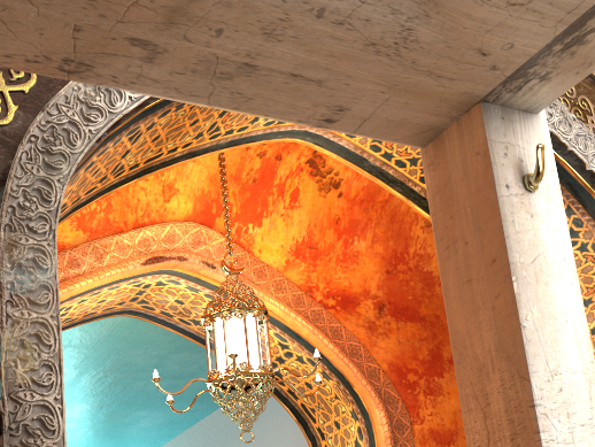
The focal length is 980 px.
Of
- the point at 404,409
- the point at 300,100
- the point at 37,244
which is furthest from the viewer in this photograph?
the point at 404,409

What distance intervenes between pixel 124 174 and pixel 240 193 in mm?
2789

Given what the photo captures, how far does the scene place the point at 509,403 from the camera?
2.10m

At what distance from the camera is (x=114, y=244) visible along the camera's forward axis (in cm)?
767

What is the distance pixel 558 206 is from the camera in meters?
2.33

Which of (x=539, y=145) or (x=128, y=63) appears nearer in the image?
(x=128, y=63)

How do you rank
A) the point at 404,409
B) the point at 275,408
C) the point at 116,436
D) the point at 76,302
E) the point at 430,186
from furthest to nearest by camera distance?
the point at 116,436, the point at 275,408, the point at 404,409, the point at 76,302, the point at 430,186

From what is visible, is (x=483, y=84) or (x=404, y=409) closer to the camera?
(x=483, y=84)

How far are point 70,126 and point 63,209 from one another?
3.21ft

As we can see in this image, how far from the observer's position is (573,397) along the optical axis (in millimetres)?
2095

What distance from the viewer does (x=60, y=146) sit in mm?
4108

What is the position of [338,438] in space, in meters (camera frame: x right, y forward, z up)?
(0.38, 8.74, -1.94)

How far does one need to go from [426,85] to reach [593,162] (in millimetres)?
3789

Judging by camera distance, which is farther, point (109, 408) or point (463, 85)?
point (109, 408)

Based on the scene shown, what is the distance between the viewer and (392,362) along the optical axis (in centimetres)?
859

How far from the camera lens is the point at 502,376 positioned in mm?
2136

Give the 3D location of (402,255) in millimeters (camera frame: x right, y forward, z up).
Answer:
(958, 8975, -294)

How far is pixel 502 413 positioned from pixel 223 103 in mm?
929

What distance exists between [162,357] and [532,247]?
841 centimetres

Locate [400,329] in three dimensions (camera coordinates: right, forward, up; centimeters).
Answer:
(93, 879, -95)

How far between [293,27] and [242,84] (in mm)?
218

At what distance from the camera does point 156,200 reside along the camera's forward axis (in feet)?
25.8

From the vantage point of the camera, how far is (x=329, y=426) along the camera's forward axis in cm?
883
